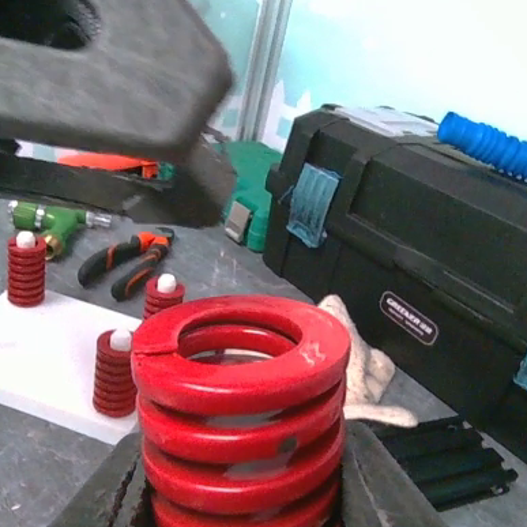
closer one (the large red spring at (241, 387), the smaller red spring at (27, 262))	The large red spring
the smaller red spring at (27, 262) len	5 centimetres
the smaller red spring at (27, 262) physical width	3 centimetres
